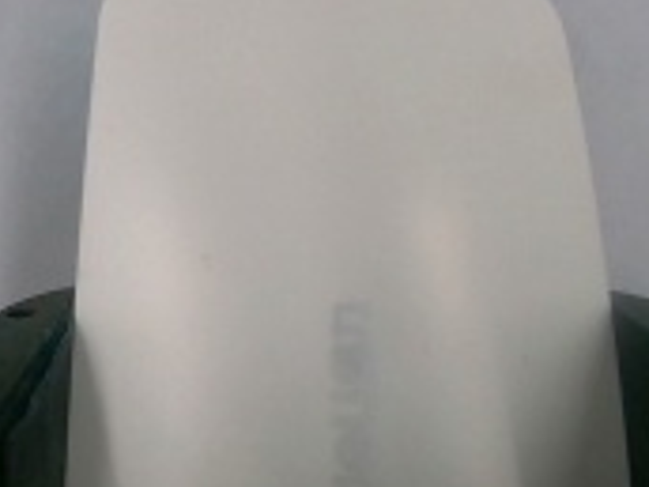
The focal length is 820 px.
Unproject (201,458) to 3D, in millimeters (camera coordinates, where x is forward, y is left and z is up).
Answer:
(84, 13, -23)

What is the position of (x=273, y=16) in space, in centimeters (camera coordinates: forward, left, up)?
(10.1, 0.6, 2.7)

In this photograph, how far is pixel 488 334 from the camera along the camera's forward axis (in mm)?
91

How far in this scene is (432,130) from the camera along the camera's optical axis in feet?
0.323

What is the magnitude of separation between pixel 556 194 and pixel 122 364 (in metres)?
0.053

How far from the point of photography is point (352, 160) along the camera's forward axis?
0.096 meters

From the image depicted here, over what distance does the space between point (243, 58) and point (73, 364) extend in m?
0.041

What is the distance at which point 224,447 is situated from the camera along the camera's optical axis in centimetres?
8.5

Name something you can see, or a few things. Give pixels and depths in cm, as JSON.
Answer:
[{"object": "eraser", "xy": [337, 341], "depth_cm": 8.9}]

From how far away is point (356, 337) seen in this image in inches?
3.52

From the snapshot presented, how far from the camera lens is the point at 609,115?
0.157 metres

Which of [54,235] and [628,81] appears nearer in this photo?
[54,235]

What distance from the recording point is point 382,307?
9.1 cm

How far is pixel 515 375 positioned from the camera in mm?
90

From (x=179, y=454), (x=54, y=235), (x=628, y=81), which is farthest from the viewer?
(x=628, y=81)

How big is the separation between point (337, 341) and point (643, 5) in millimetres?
114

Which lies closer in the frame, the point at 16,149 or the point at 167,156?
the point at 167,156

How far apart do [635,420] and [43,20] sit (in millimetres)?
115
